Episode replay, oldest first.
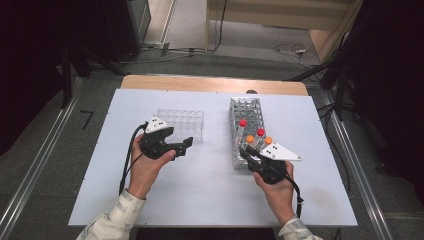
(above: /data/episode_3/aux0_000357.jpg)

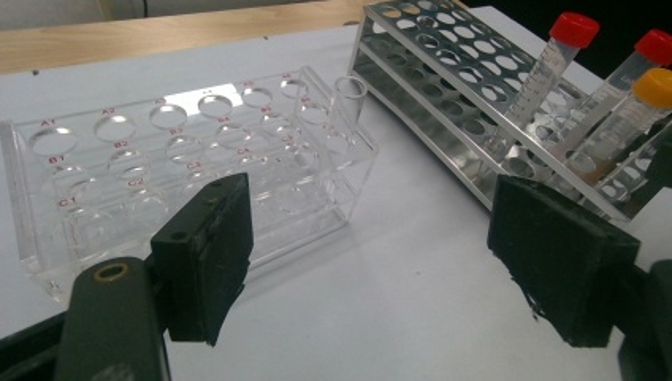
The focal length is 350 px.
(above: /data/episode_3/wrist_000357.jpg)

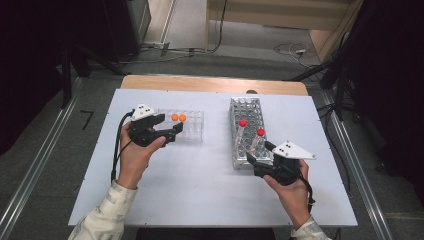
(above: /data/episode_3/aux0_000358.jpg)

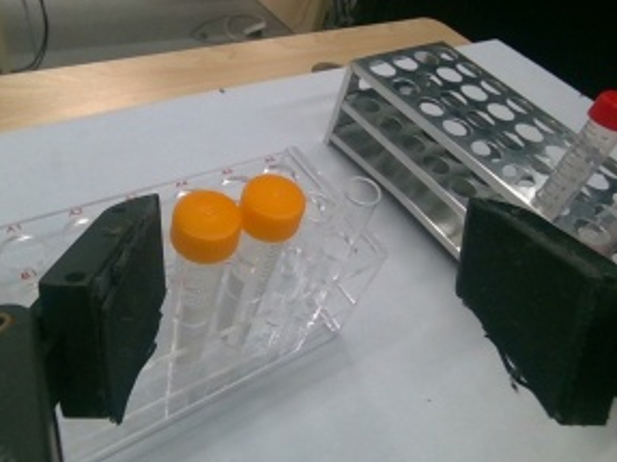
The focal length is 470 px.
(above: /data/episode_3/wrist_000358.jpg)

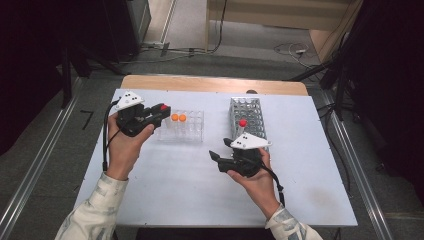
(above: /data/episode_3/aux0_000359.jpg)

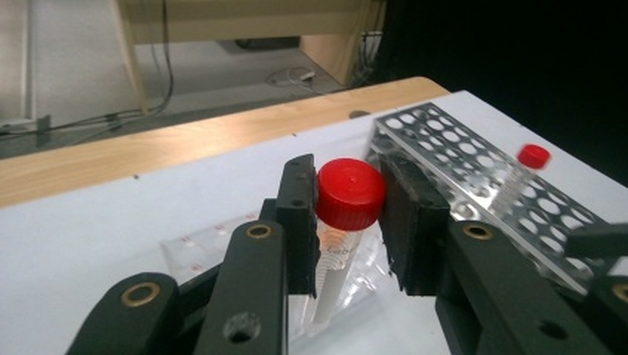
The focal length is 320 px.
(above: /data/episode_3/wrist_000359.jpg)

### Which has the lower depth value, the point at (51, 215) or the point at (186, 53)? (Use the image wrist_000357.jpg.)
the point at (51, 215)

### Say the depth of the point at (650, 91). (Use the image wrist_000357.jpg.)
around 0.178 metres

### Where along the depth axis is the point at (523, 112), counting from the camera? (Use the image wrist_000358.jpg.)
around 0.337 metres

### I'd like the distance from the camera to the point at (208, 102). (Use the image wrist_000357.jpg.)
around 0.185 metres

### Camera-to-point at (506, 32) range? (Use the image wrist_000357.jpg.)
around 0.496 metres

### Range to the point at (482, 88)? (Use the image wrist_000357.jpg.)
around 0.244 metres

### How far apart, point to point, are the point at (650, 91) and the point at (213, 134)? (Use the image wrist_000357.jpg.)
around 0.226 metres

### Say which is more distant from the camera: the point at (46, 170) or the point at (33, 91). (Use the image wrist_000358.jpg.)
the point at (33, 91)

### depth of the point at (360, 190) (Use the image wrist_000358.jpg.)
around 0.350 metres

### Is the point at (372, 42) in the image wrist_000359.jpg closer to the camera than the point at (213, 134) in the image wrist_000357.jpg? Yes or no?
no

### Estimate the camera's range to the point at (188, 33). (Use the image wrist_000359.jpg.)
around 1.382 metres

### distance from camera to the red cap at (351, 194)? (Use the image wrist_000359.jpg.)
around 0.095 metres

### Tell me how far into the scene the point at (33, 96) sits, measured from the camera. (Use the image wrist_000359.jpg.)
around 1.534 metres

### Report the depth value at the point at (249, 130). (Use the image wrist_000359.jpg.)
around 0.468 metres

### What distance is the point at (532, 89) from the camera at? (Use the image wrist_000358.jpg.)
around 0.531 metres

